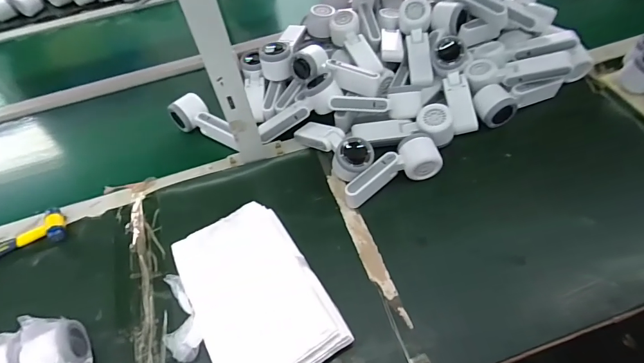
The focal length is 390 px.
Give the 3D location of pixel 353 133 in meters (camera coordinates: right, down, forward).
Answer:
(0.055, -0.082, 0.662)

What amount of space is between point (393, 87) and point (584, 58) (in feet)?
1.044

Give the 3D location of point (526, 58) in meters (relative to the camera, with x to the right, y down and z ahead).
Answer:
(0.352, -0.210, 0.662)

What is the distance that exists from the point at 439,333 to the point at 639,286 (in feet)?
1.059

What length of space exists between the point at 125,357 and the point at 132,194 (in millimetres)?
264

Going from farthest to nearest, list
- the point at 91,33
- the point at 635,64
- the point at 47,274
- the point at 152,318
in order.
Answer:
the point at 91,33 → the point at 635,64 → the point at 47,274 → the point at 152,318

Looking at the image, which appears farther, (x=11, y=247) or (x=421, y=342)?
(x=421, y=342)

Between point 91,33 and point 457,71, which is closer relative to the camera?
point 457,71

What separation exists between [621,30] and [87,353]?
1278 mm

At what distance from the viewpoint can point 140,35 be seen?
63.88 inches

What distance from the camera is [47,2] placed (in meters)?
1.058

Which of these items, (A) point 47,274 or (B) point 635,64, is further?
(B) point 635,64

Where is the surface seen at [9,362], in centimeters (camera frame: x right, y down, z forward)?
(-36.2, 21.0, 44.7)

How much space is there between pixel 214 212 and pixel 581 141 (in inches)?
26.32

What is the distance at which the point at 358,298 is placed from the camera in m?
0.512

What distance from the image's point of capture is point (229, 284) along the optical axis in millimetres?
504

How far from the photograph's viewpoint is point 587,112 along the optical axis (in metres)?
0.703

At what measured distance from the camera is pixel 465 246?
0.656 metres

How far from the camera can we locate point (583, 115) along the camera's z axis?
710 millimetres

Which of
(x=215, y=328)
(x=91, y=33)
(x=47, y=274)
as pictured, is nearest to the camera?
(x=215, y=328)

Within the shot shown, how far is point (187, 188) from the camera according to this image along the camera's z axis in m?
0.633

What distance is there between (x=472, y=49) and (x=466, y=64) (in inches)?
2.17

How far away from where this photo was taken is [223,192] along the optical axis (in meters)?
0.634
